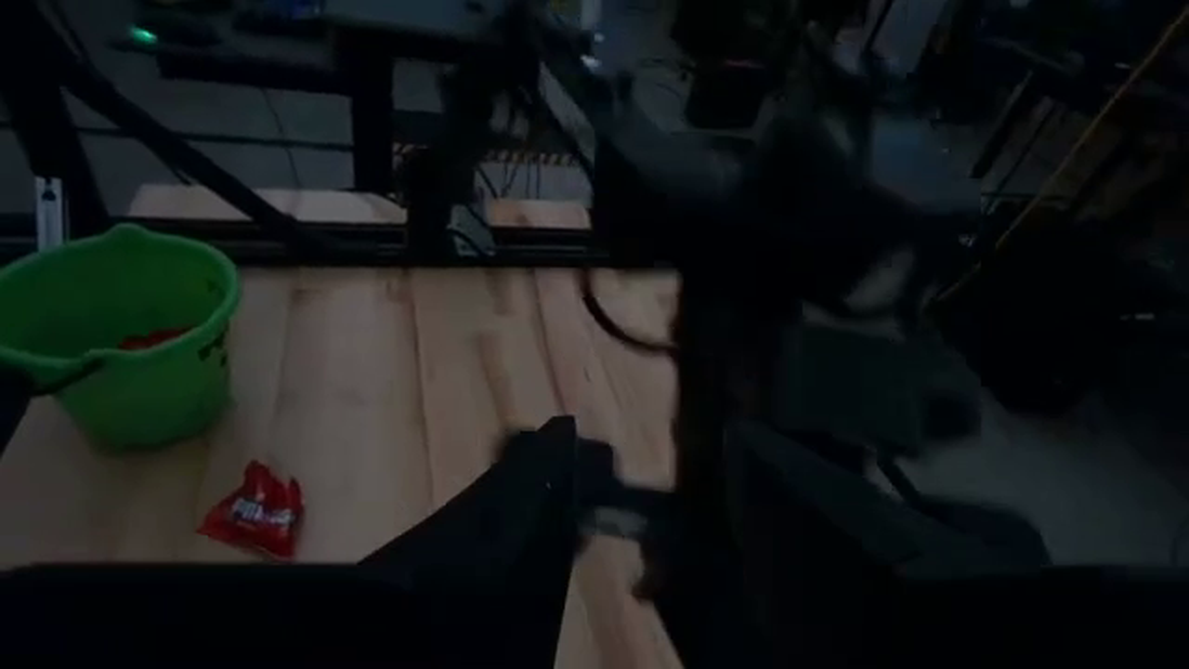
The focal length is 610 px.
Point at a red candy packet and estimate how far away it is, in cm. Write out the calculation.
Position in the image: (253, 519)
Endpoints: (244, 547), (269, 471)
Apparent size = √((269 − 244)² + (547 − 471)²) = 80 px
Actual size ≈ 6.2 cm
Distance = focal length × actual size / apparent size = 610 × 6.2 / 80 = 47.3 cm
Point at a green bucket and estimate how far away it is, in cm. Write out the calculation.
Position in the image: (134, 281)
Endpoints: (119, 225), (119, 450)
Apparent size = 450 − 225 = 225 px
Actual size ≈ 18.9 cm
Distance = focal length × actual size / apparent size = 610 × 18.9 / 225 = 51.2 cm
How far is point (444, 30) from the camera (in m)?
1.068
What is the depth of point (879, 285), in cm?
19.8
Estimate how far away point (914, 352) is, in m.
0.191
